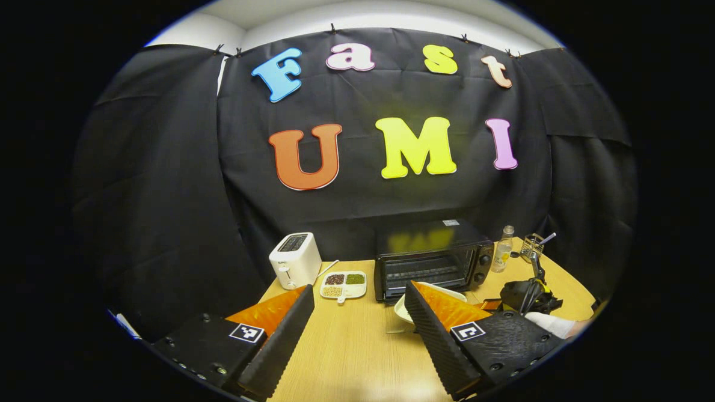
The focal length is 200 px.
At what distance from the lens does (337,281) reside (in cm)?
56.5

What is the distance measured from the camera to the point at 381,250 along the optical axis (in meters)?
0.448

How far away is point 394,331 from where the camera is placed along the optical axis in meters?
0.357

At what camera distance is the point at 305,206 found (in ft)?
2.471

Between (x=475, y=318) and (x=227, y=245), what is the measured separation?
2.795 ft

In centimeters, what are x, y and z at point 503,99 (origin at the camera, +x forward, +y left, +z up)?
(63.4, -74.2, 60.3)

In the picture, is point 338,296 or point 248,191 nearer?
point 338,296

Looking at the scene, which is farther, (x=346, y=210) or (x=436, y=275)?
(x=346, y=210)

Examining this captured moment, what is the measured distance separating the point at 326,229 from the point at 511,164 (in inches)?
37.02

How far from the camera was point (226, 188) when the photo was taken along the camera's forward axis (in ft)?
2.250

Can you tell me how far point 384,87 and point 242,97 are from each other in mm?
645

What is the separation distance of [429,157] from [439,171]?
81mm

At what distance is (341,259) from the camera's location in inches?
31.00

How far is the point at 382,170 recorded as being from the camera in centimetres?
74.9

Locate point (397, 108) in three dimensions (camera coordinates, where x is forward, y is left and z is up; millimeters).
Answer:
(700, -165, 437)

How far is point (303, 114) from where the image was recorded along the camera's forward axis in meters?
0.702

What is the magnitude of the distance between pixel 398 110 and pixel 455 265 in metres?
0.694

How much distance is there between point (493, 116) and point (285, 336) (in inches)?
42.21

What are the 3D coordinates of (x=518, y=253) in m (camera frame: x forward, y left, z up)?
(0.534, -0.635, -0.230)

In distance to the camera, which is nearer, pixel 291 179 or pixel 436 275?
pixel 436 275

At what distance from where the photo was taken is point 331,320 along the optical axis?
41.2cm
